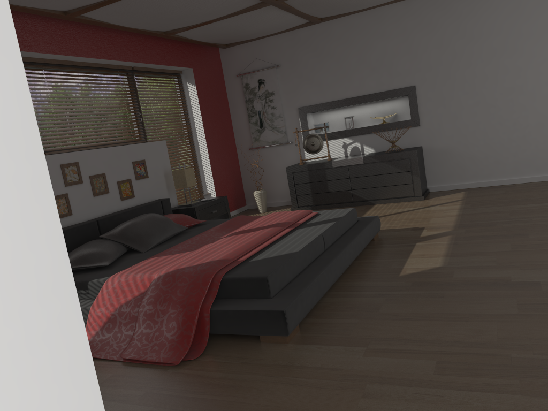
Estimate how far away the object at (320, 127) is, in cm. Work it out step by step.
Opposite edges: (314, 128), (329, 128)
Real size ≈ 21.1 cm
Size in pixels = 329 - 314 = 15 px
Focal length ≈ 470 px
Depth = focal length · real size / size in pixels = 470 · 21.1 / 15 = 661.1 cm
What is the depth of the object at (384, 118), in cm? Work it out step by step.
Opposite edges: (370, 118), (396, 113)
Real size ≈ 35.6 cm
Size in pixels = √((396 - 370)² + (118 - 113)²) = 26 px
Depth = focal length · real size / size in pixels = 470 · 35.6 / 26 = 643.5 cm
